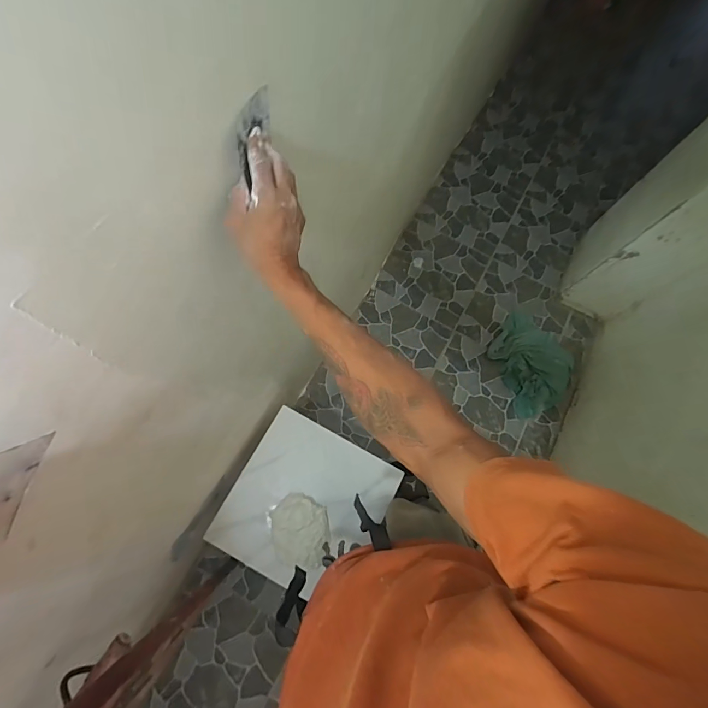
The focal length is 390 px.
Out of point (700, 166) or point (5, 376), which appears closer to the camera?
point (5, 376)

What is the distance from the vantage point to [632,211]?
1.150 metres

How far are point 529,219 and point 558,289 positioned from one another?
0.319m

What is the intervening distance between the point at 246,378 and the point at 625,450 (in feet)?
3.466

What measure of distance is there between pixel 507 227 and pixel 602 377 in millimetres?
682

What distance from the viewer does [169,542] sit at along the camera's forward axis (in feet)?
2.848

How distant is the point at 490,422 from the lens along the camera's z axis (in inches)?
54.77

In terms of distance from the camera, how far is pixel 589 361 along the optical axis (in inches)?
56.07

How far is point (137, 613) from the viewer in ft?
2.949

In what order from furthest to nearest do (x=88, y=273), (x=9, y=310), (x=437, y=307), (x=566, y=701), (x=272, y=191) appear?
1. (x=437, y=307)
2. (x=272, y=191)
3. (x=88, y=273)
4. (x=9, y=310)
5. (x=566, y=701)

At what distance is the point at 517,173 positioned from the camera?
5.293ft

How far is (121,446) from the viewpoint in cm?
48.4

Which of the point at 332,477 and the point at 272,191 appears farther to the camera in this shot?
the point at 332,477

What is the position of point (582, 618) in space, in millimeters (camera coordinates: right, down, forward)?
(115, 133, 195)

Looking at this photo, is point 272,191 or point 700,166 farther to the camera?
point 700,166

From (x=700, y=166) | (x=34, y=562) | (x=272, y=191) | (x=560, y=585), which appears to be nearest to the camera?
(x=560, y=585)

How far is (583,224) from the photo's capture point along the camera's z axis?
60.46 inches

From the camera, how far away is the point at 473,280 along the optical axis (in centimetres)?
154.0

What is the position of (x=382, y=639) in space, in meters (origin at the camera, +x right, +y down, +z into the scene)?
(0.024, 0.243, 0.329)

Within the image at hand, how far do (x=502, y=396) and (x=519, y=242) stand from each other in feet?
2.083

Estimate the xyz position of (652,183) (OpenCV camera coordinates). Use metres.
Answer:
(0.845, -0.482, 1.097)

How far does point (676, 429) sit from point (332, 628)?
0.949m

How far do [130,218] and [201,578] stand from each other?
120.9cm
